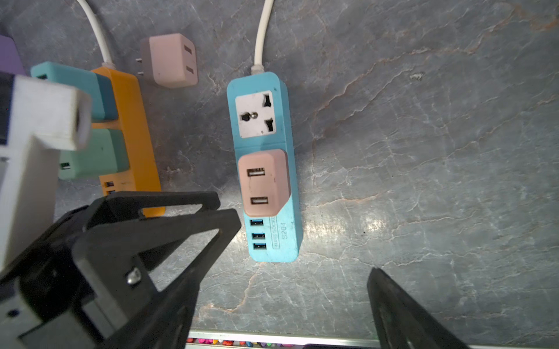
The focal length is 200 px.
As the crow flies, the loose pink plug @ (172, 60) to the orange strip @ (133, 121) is 8.1 centimetres.
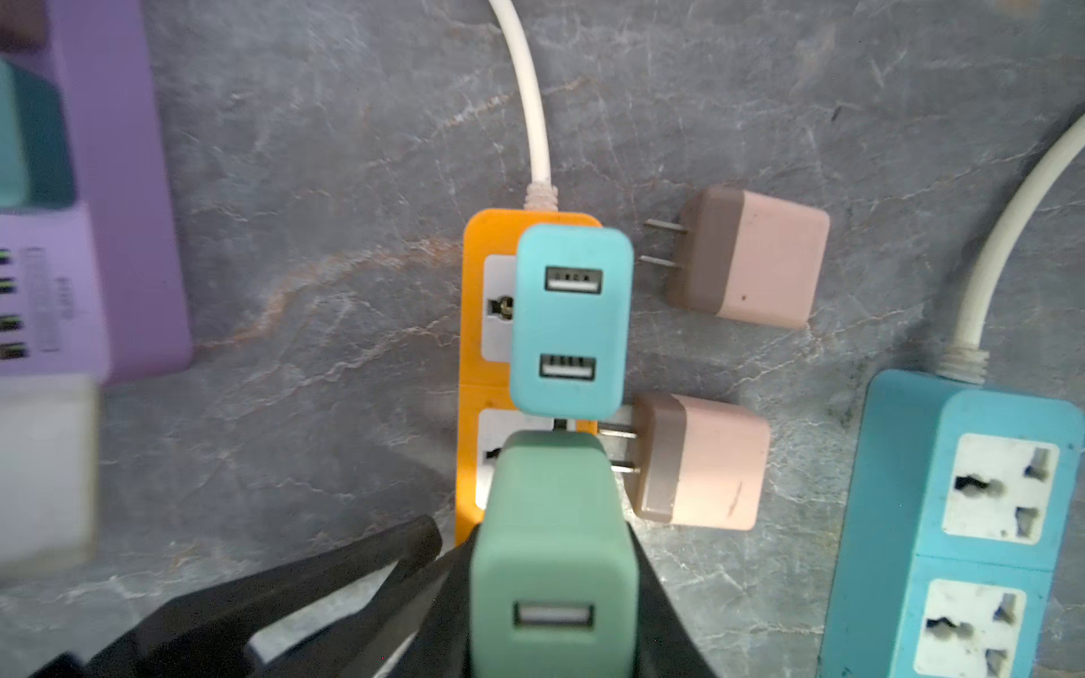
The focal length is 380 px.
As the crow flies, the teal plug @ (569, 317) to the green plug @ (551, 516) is 3.8 centimetres.
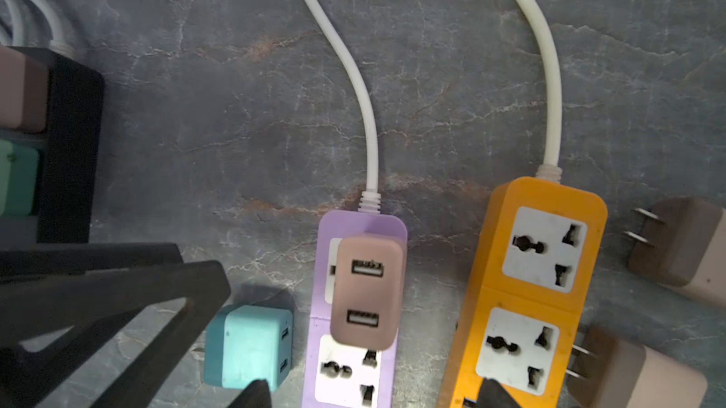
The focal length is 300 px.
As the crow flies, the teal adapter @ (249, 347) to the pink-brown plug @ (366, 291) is 10.0 centimetres.
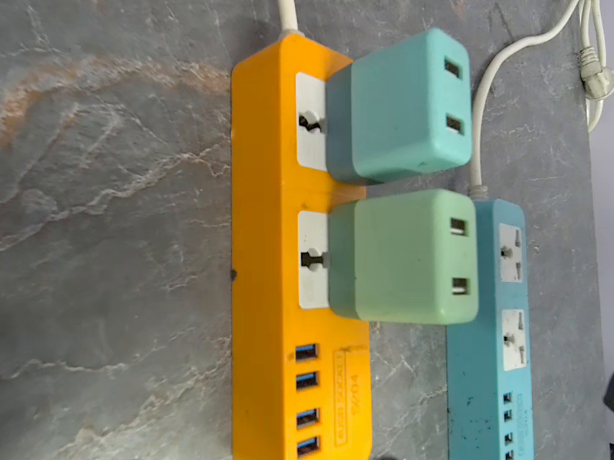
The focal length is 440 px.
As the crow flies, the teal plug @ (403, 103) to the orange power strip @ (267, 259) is 6.8 centimetres.
